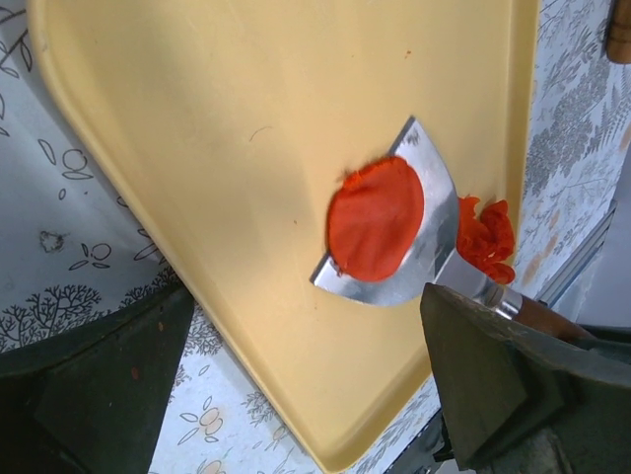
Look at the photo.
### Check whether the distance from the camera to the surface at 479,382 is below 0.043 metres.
no

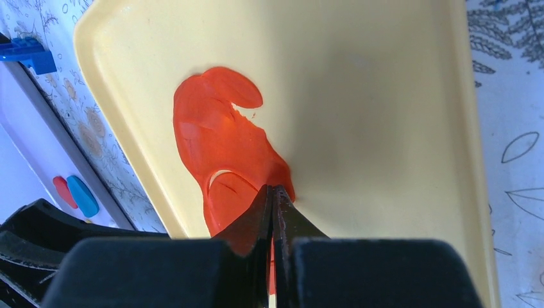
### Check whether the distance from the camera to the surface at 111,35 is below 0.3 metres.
yes

